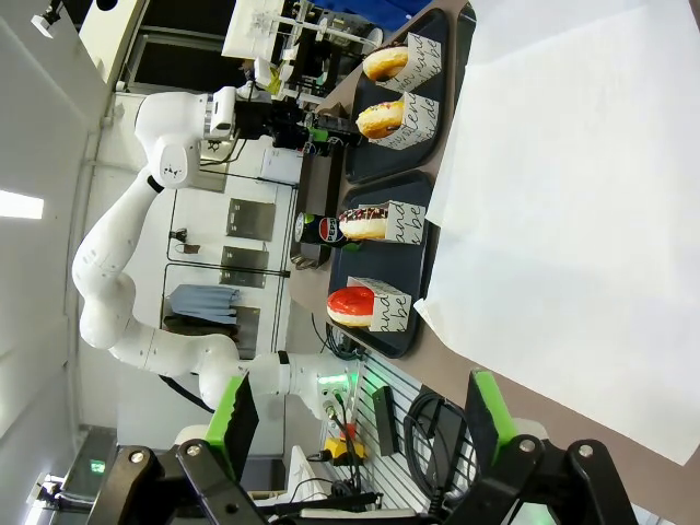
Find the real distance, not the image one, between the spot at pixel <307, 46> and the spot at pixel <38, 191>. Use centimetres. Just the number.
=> 205.1
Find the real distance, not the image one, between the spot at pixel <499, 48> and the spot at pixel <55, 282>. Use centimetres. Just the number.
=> 334.5
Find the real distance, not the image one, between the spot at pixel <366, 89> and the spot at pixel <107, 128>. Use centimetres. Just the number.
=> 346.0
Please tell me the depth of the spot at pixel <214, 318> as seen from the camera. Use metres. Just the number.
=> 3.562
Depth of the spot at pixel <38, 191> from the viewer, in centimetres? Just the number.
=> 207.9
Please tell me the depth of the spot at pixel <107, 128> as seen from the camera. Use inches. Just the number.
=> 122.5
